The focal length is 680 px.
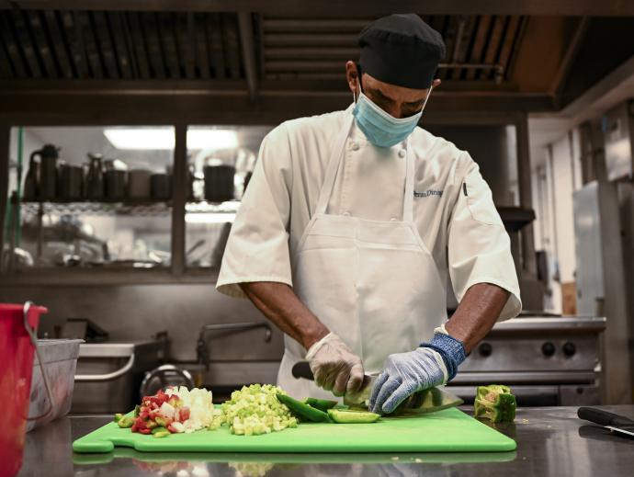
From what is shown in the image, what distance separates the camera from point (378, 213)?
173 centimetres

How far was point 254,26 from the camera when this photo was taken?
11.2 ft

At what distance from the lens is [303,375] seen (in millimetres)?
1514

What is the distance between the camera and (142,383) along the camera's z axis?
9.59ft

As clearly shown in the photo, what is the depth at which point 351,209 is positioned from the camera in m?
1.72

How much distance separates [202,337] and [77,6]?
1.83 meters

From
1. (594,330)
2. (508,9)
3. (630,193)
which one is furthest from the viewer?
(630,193)

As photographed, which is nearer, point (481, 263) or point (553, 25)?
point (481, 263)

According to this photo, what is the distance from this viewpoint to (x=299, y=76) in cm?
365

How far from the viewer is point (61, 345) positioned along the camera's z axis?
1275 millimetres

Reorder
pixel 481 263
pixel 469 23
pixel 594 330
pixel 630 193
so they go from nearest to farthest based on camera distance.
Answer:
1. pixel 481 263
2. pixel 594 330
3. pixel 469 23
4. pixel 630 193

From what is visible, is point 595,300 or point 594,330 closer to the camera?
point 594,330

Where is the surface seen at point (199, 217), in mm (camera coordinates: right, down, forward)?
(-608, -110, 3551)

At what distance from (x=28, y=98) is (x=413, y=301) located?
9.36 ft

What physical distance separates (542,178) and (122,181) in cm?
454

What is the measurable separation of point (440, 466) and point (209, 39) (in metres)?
3.02

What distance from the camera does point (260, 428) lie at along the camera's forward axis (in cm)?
109

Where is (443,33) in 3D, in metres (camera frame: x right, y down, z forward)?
(0.65, -1.05, 3.52)

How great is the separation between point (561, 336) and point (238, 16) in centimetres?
208

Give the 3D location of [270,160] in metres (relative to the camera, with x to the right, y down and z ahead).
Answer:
(-0.12, -0.20, 1.72)

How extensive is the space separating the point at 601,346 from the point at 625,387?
0.88 ft

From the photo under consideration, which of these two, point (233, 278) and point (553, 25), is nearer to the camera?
point (233, 278)

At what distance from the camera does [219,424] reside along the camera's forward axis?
1.17 m
